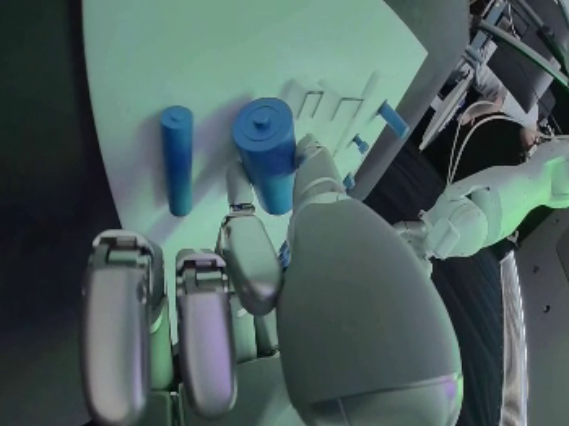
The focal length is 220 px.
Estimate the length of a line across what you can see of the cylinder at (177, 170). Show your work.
True size ≈ 4.8 cm
Edges: (177, 106), (177, 215)
Size in the image = 215 − 106 = 109 px
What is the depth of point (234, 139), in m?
0.11
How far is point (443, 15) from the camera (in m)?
0.21
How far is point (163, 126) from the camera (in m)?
0.08
